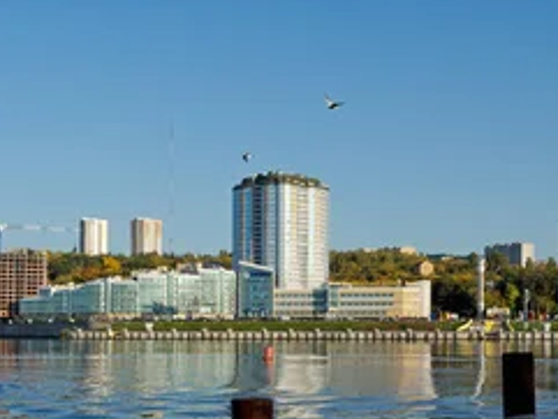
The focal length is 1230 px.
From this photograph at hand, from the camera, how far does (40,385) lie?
68.1m

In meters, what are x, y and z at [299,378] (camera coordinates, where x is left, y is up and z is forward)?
(-1.27, -10.43, 75.29)

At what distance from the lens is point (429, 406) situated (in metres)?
49.6

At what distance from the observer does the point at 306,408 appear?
48903 mm

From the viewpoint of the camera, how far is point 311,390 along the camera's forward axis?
6248 centimetres

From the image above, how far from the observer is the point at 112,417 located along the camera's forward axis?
44.6m

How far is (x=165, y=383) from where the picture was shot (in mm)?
69857

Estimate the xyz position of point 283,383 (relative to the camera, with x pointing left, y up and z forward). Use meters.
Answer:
(-0.25, -9.93, 69.82)

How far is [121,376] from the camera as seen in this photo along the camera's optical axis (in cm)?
7880

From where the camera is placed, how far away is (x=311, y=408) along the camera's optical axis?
4895cm

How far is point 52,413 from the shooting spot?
47.5 meters
